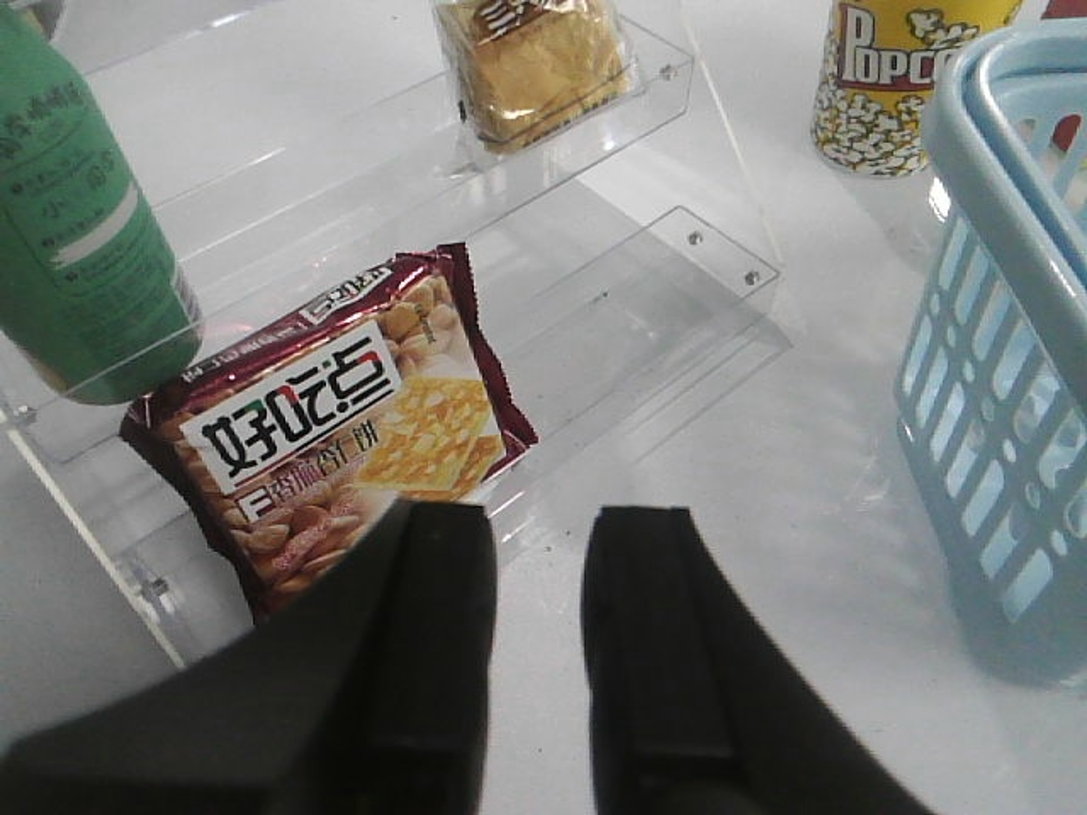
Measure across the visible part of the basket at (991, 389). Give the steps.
True size ≈ 25.7 cm
Opposite edges: (991, 34), (991, 668)
Apparent size = 668 - 34 = 634 px
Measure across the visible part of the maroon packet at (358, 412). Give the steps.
True size ≈ 13.5 cm
Opposite edges: (193, 512), (483, 337)
Apparent size = sqrt((483 - 193)^2 + (512 - 337)^2) = 339 px
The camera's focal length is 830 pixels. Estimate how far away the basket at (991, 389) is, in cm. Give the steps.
Distance = focal length * true size / apparent size = 830 * 25.7 / 634 = 33.6 cm
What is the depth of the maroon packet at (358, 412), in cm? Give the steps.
Distance = focal length * true size / apparent size = 830 * 13.5 / 339 = 33.1 cm
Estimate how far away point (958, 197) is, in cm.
28.5
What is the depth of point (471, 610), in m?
0.091
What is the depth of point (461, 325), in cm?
35.2
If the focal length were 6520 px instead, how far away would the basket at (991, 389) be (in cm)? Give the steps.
Distance = focal length * true size / apparent size = 6520 * 25.7 / 634 = 264.3 cm
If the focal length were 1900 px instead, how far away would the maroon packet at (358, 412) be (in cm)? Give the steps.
Distance = focal length * true size / apparent size = 1900 * 13.5 / 339 = 75.7 cm
